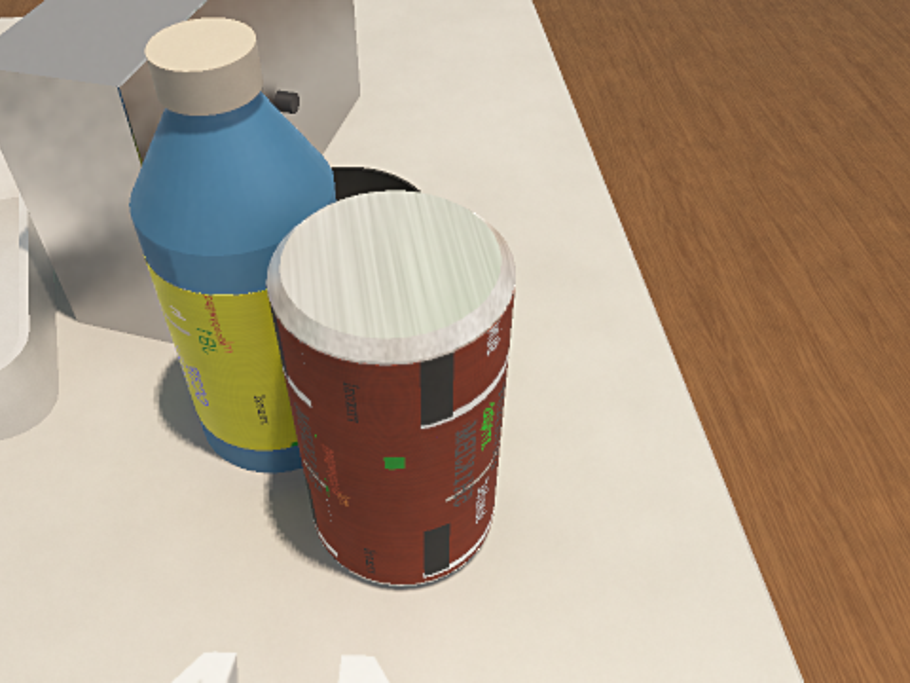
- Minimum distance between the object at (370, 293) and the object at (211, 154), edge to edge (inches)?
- about 0.2 inches
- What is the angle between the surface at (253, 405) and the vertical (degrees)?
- about 0 deg
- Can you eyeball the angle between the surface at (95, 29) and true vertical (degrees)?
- about 90 deg
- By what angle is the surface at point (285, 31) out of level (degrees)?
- about 90 deg
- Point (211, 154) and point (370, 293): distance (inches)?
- about 2.5 inches
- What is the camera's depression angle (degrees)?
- about 47 deg
